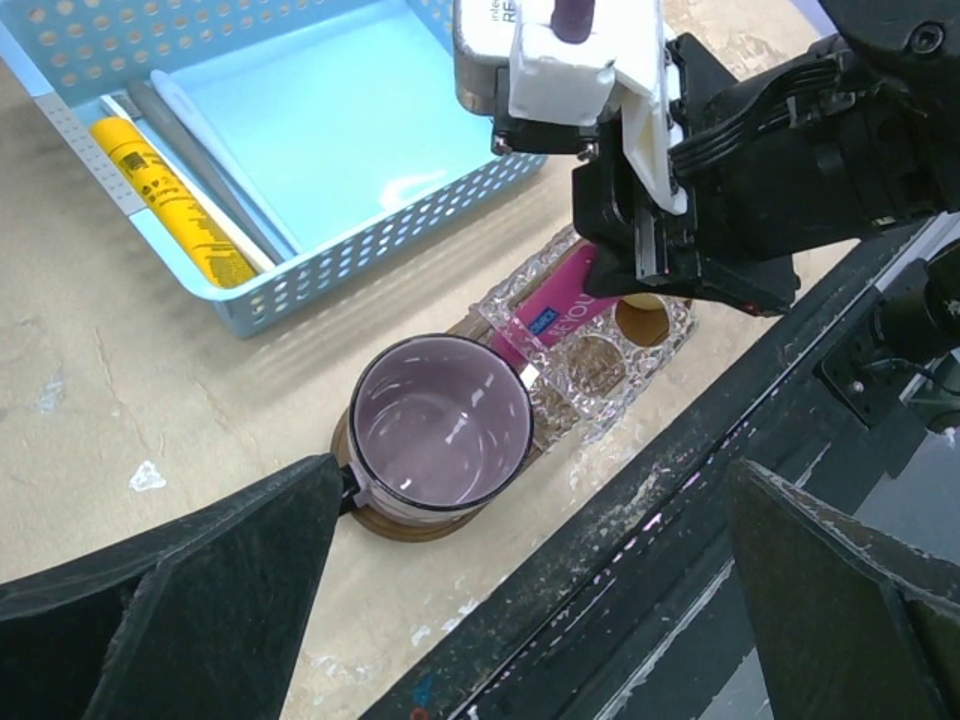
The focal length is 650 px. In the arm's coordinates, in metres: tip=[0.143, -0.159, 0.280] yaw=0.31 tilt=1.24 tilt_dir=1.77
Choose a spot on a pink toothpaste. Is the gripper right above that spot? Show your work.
Pink toothpaste: pixel (557, 308)
Where the gripper would land: (403, 563)
Gap right in the image ≈ 0.052 m
Gap up in the image ≈ 0.116 m
Image right, in the arm's axes = (cos(yaw), sin(yaw)) = (cos(0.31), sin(0.31)) = (0.952, 0.305)
Image up, in the arm's axes = (-sin(yaw), cos(yaw)) = (-0.305, 0.952)
Move = gap right · image right + gap up · image up = 0.052 · (0.952, 0.305) + 0.116 · (-0.305, 0.952) = (0.014, 0.126) m
New position = tip + move = (0.143, -0.159) + (0.014, 0.126) = (0.157, -0.033) m
Distance to move = √(0.014² + 0.126²) = 0.127 m
Lined up (within 0.02 m)? 0.127 ≥ 0.02, so no
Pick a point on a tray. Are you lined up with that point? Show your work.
Tray: pixel (314, 78)
Where the gripper would land: (403, 563)
Gap right in the image ≈ -0.099 m
Gap up in the image ≈ 0.341 m
Image right, in the arm's axes = (cos(yaw), sin(yaw)) = (cos(0.31), sin(0.31)) = (0.952, 0.305)
Image up, in the arm's axes = (-sin(yaw), cos(yaw)) = (-0.305, 0.952)
Move = gap right · image right + gap up · image up = -0.099 · (0.952, 0.305) + 0.341 · (-0.305, 0.952) = (-0.198, 0.294) m
New position = tip + move = (0.143, -0.159) + (-0.198, 0.294) = (-0.055, 0.135) m
Distance to move = √((-0.198)² + 0.294²) = 0.354 m
Lined up (within 0.02 m)? 0.354 ≥ 0.02, so no
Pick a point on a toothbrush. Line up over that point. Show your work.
Toothbrush: pixel (173, 93)
Where the gripper would land: (403, 563)
Gap right in the image ≈ -0.180 m
Gap up in the image ≈ 0.291 m
Image right, in the arm's axes = (cos(yaw), sin(yaw)) = (cos(0.31), sin(0.31)) = (0.952, 0.305)
Image up, in the arm's axes = (-sin(yaw), cos(yaw)) = (-0.305, 0.952)
Move = gap right · image right + gap up · image up = -0.180 · (0.952, 0.305) + 0.291 · (-0.305, 0.952) = (-0.260, 0.222) m
New position = tip + move = (0.143, -0.159) + (-0.260, 0.222) = (-0.117, 0.063) m
Distance to move = √((-0.260)² + 0.222²) = 0.342 m
Already lined up (within 0.02 m)? 0.342 ≥ 0.02, so no
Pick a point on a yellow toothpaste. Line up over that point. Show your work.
Yellow toothpaste: pixel (195, 231)
Where the gripper would land: (403, 563)
Gap right in the image ≈ -0.143 m
Gap up in the image ≈ 0.182 m
Image right, in the arm's axes = (cos(yaw), sin(yaw)) = (cos(0.31), sin(0.31)) = (0.952, 0.305)
Image up, in the arm's axes = (-sin(yaw), cos(yaw)) = (-0.305, 0.952)
Move = gap right · image right + gap up · image up = -0.143 · (0.952, 0.305) + 0.182 · (-0.305, 0.952) = (-0.192, 0.130) m
New position = tip + move = (0.143, -0.159) + (-0.192, 0.130) = (-0.049, -0.029) m
Distance to move = √((-0.192)² + 0.130²) = 0.232 m
Already lined up (within 0.02 m)? 0.232 ≥ 0.02, so no
